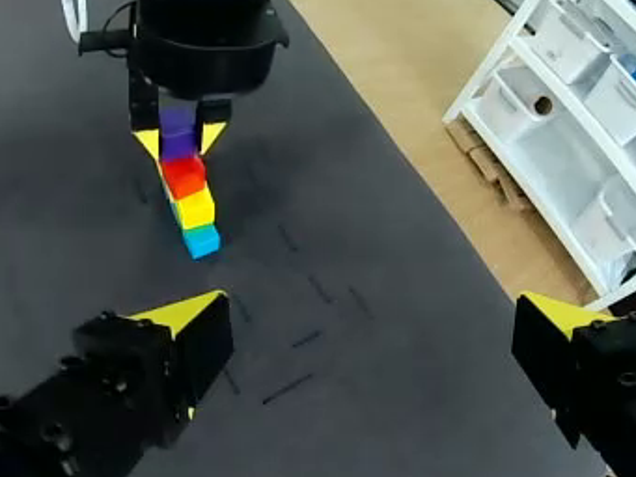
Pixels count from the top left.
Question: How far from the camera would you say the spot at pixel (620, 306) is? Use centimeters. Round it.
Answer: 142 cm, roughly.

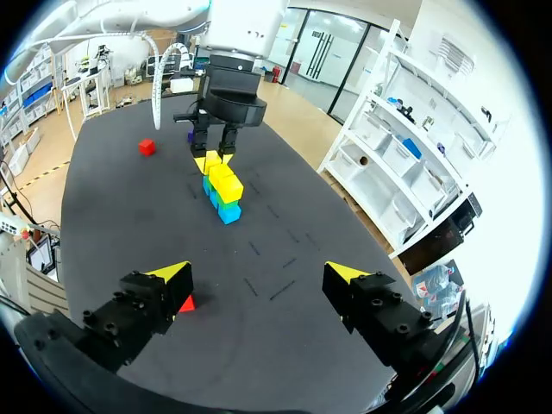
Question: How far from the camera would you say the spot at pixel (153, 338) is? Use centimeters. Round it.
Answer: 17 cm, roughly.

